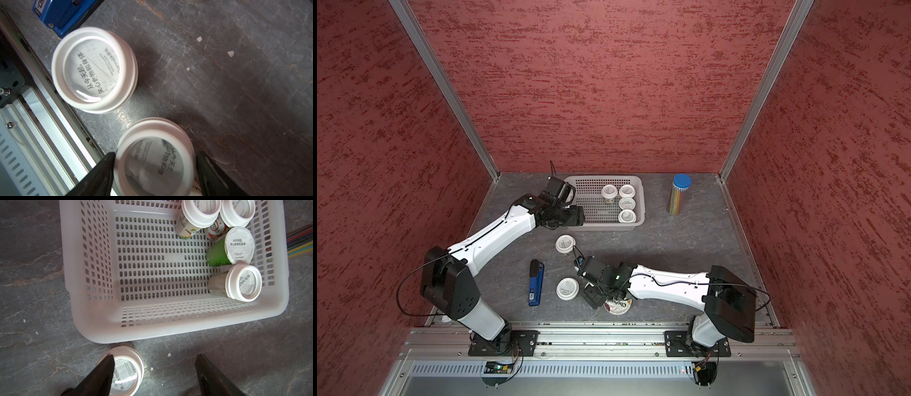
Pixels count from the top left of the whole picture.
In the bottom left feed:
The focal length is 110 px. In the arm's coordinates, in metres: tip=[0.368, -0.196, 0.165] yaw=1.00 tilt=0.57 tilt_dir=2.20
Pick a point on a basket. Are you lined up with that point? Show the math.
Basket: at (169, 329)
Spot straight below the gripper: (147, 341)
Offset right in the picture ≈ 0.030 m
Offset up in the picture ≈ 0.013 m
Picture right, in the arm's axes = (cos(yaw), sin(yaw)) = (cos(1.00), sin(1.00)) = (0.540, 0.841)
Picture up, in the arm's axes = (-sin(yaw), cos(yaw)) = (-0.841, 0.540)
Move = offset right × picture right + offset up × picture up = 0.030 × (0.540, 0.841) + 0.013 × (-0.841, 0.540) = (0.005, 0.032) m
New position = tip + move = (0.368, -0.196) + (0.005, 0.032) = (0.373, -0.164) m
Length of the move = √(0.005² + 0.032²) = 0.032 m
Lined up (within 0.02 m)? 0.032 ≥ 0.02, so no
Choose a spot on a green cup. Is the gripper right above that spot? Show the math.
Green cup: at (233, 247)
Spot straight below the gripper: (147, 341)
Offset right in the picture ≈ 0.176 m
Offset up in the picture ≈ 0.148 m
Picture right, in the arm's axes = (cos(yaw), sin(yaw)) = (cos(1.00), sin(1.00)) = (0.540, 0.841)
Picture up, in the arm's axes = (-sin(yaw), cos(yaw)) = (-0.841, 0.540)
Move = offset right × picture right + offset up × picture up = 0.176 × (0.540, 0.841) + 0.148 × (-0.841, 0.540) = (-0.029, 0.228) m
New position = tip + move = (0.368, -0.196) + (-0.029, 0.228) = (0.339, 0.032) m
Length of the move = √((-0.029)² + 0.228²) = 0.230 m
Lined up (within 0.02 m)? 0.230 ≥ 0.02, so no
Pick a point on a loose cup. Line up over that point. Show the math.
Loose cup: at (129, 373)
Spot straight below the gripper: (147, 341)
Offset right in the picture ≈ -0.023 m
Offset up in the picture ≈ -0.055 m
Picture right, in the arm's axes = (cos(yaw), sin(yaw)) = (cos(1.00), sin(1.00)) = (0.540, 0.841)
Picture up, in the arm's axes = (-sin(yaw), cos(yaw)) = (-0.841, 0.540)
Move = offset right × picture right + offset up × picture up = -0.023 × (0.540, 0.841) + (-0.055) × (-0.841, 0.540) = (0.034, -0.049) m
New position = tip + move = (0.368, -0.196) + (0.034, -0.049) = (0.402, -0.245) m
Length of the move = √(0.034² + (-0.049)²) = 0.060 m
Already lined up (within 0.02 m)? 0.060 ≥ 0.02, so no
